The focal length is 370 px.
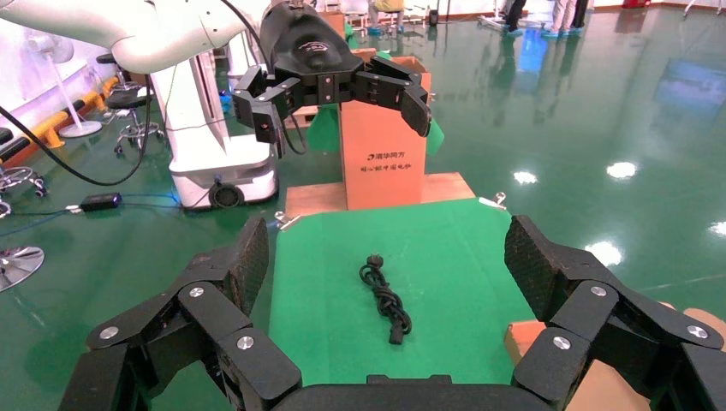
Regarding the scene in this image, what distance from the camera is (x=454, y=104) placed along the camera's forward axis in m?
3.206

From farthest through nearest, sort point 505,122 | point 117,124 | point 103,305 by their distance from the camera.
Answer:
1. point 117,124
2. point 505,122
3. point 103,305

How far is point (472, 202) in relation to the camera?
1.015 meters

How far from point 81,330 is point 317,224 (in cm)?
136.4

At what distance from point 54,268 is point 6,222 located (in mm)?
750

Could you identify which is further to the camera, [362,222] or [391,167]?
[391,167]

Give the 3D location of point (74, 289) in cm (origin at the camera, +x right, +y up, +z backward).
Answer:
(-141.5, -39.0, -179.5)

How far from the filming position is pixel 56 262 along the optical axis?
1966 mm

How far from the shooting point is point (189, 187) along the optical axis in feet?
7.123

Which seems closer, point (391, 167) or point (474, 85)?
point (391, 167)

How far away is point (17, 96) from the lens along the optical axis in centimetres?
303.0

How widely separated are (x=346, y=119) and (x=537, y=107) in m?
2.132

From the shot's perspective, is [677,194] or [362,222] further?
[677,194]

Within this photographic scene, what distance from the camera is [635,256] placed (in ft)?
5.401

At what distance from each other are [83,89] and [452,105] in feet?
12.242

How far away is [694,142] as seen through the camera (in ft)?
8.138

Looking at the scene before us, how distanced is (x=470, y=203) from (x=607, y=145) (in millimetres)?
2038

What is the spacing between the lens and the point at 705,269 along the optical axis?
1.563 meters

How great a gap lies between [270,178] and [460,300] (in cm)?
176.1

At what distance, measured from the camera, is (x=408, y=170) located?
73.72 inches

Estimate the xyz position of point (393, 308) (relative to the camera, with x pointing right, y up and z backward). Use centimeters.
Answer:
(5.3, -18.8, -70.9)

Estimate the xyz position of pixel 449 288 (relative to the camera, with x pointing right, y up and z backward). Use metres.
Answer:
(0.171, -0.161, -0.756)

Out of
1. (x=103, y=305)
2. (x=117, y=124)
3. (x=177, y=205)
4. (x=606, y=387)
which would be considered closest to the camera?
(x=606, y=387)
